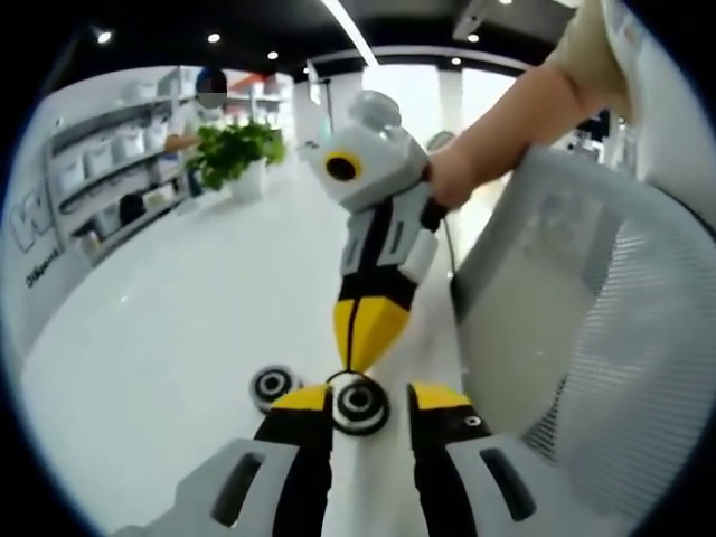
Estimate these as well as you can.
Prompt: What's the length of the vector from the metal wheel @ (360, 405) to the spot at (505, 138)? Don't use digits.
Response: twenty-seven centimetres

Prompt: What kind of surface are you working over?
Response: It is a smooth, glossy white tabletop or counter in a brightly lit room.

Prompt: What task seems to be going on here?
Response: Two hand-held grippers seem to be handling small round ring-shaped parts.

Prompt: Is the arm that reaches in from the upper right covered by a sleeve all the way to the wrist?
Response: No, the forearm is bare.

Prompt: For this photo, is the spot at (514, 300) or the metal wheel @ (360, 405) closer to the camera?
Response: the metal wheel @ (360, 405)

